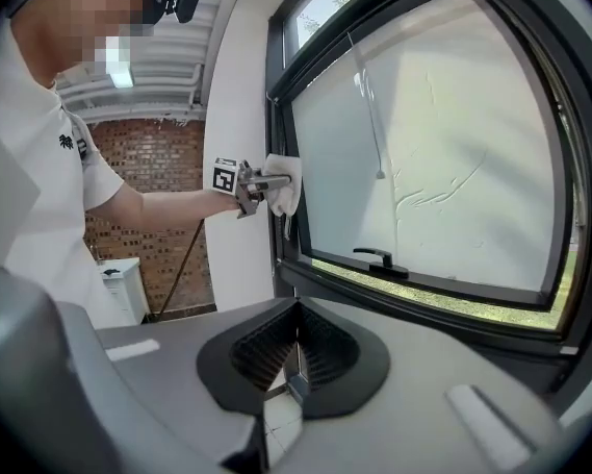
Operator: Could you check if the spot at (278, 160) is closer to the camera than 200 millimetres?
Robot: no
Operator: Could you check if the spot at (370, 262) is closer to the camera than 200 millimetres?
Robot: no
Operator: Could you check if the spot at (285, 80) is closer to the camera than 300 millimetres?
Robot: no
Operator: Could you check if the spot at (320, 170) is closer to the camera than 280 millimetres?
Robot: no
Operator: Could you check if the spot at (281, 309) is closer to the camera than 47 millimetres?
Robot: no
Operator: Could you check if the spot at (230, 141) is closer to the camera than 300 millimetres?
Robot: no
